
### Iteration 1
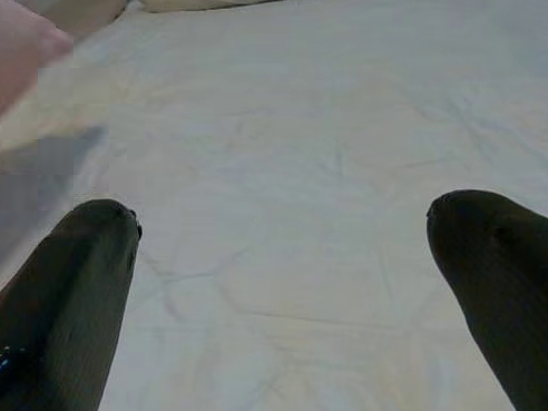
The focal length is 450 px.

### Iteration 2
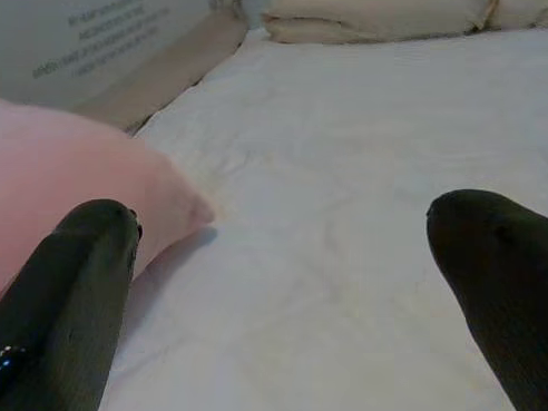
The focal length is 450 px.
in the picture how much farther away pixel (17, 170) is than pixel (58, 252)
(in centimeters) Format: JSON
{"result_cm": 18.6}
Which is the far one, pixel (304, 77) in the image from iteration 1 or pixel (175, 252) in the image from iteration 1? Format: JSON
{"result": "pixel (304, 77) in the image from iteration 1"}
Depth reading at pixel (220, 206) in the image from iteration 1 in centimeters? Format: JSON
{"result_cm": 39.0}
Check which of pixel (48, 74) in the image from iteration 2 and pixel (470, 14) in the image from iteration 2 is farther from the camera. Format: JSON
{"result": "pixel (470, 14) in the image from iteration 2"}
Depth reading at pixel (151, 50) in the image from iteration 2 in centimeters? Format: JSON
{"result_cm": 79.9}
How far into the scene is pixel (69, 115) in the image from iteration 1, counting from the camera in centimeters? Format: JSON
{"result_cm": 59.9}
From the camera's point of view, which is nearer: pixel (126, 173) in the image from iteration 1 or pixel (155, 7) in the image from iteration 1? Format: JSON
{"result": "pixel (126, 173) in the image from iteration 1"}
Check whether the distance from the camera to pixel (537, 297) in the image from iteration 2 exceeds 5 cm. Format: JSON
{"result": true}
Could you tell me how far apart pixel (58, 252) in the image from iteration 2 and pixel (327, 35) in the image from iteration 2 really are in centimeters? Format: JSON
{"result_cm": 103.7}
